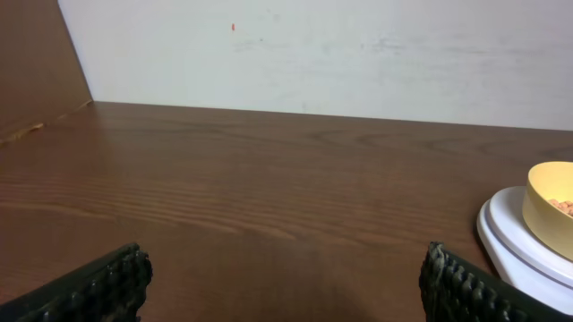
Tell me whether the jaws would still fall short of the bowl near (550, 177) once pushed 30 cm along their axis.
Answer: No.
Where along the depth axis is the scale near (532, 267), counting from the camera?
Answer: 25.8 cm.
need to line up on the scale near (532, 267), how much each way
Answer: Right by 21.9 cm / down by 12.7 cm.
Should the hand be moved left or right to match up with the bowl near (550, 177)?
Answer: Right.
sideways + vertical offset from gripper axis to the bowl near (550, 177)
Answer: Right by 27.3 cm / down by 7.5 cm.
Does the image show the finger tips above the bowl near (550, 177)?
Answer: No.
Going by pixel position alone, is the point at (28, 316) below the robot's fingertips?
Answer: Yes.
